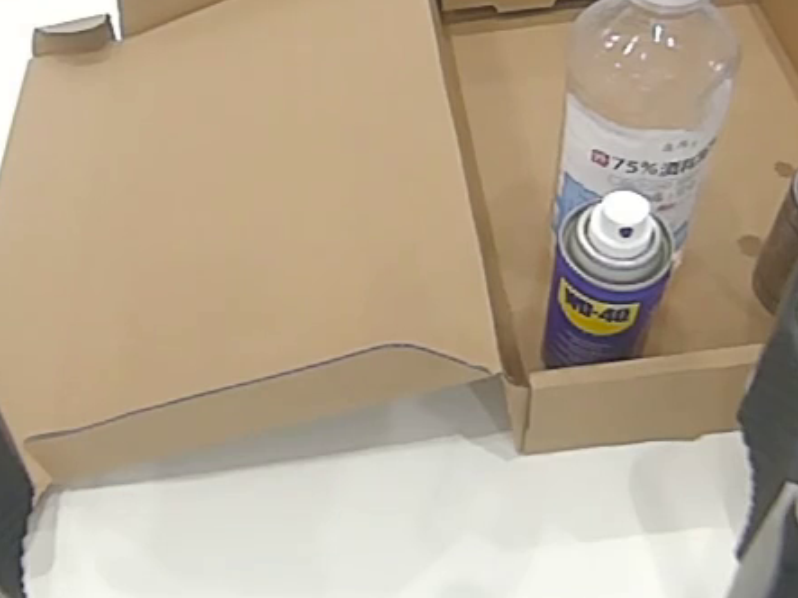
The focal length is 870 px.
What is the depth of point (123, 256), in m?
0.44
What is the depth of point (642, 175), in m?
0.35
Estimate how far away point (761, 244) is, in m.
0.43
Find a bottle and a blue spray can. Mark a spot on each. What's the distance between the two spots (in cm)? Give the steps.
Bottle: at (652, 53), depth ≈ 31.7 cm
Blue spray can: at (613, 258), depth ≈ 31.6 cm
Gap across the image ≈ 7.7 cm
Depth gap = 31.7 - 31.6 = 0.1 cm
Straight-line distance = √(gap across the image² + depth gap²) = √(7.7² + 0.1²) = 7.7 cm
